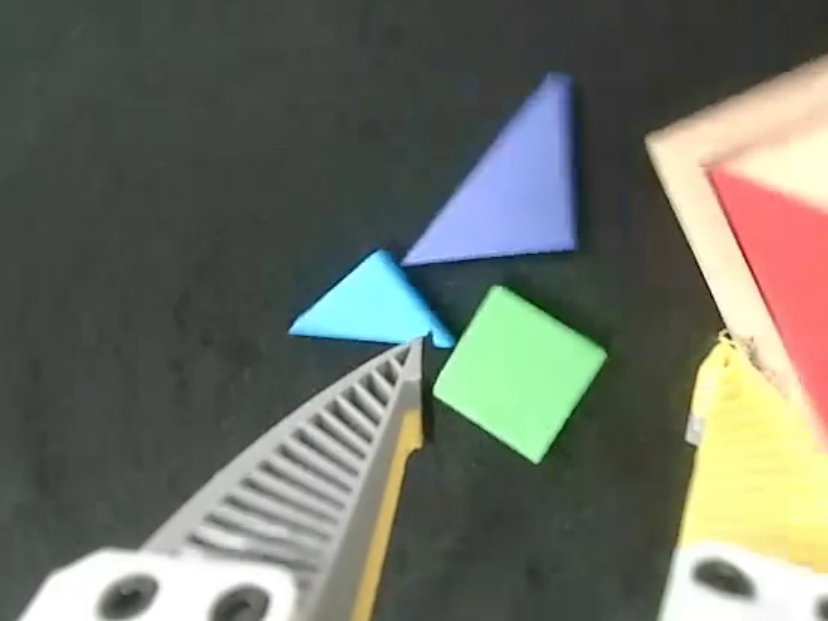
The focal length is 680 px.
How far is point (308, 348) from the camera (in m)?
0.197
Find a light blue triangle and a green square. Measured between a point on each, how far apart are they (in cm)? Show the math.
Light blue triangle: pixel (365, 308), depth ≈ 18.5 cm
Green square: pixel (519, 369), depth ≈ 17.8 cm
Difference across the image ≈ 4.4 cm
Depth difference = 18.5 − 17.8 = 0.7 cm
Straight-line distance = √(difference across the image² + depth difference²) = √(4.4² + 0.7²) = 4.5 cm
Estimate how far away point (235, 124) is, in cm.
20.0
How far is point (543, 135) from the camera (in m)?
0.177
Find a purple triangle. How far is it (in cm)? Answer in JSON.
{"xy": [508, 196], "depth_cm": 17.9}
